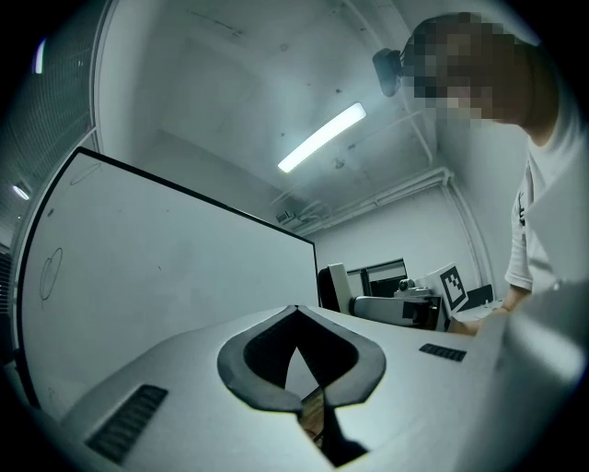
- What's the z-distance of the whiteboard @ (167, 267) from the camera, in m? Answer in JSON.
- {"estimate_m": 0.29}
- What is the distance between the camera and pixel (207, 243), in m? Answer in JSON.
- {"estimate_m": 0.40}
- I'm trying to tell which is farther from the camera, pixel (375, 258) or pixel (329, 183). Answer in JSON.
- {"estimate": "pixel (329, 183)"}
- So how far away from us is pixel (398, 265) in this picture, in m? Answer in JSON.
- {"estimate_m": 2.17}
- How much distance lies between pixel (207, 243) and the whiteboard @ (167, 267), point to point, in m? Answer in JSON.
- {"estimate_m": 0.14}
